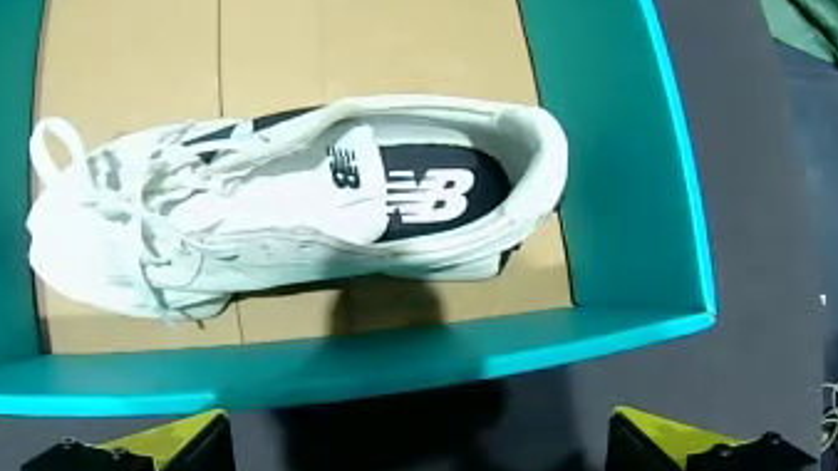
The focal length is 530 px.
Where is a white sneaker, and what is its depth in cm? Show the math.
Location: (169, 219)
Edges: (292, 115), (304, 283)
Apparent span = √((304 − 292)² + (283 − 115)²) = 168 px
Real span ≈ 7.4 cm
Depth = focal length × real span / apparent span = 530 × 7.4 / 168 = 23.3 cm
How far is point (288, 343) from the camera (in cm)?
28.8
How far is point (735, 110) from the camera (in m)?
0.386
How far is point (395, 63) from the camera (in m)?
0.331
